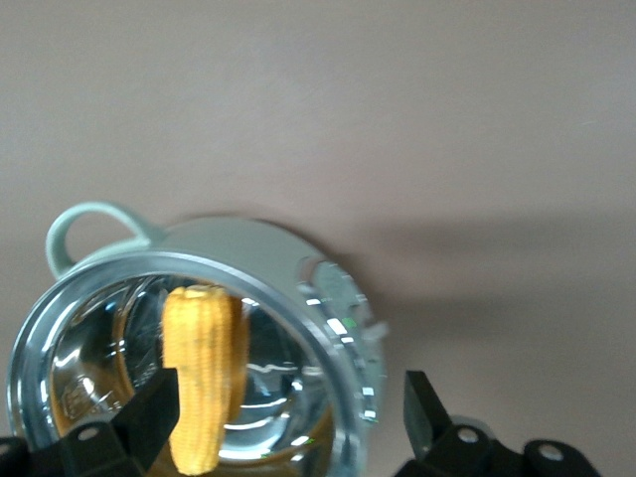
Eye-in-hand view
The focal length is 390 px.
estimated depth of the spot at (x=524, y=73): 11.7 inches.
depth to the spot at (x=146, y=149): 13.8 inches.
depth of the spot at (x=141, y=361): 12.5 inches.
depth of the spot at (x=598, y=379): 13.3 inches.
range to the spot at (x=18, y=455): 3.9 inches.
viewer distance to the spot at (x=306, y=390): 12.4 inches.
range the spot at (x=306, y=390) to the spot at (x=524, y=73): 12.1 inches.
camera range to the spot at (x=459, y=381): 13.9 inches.
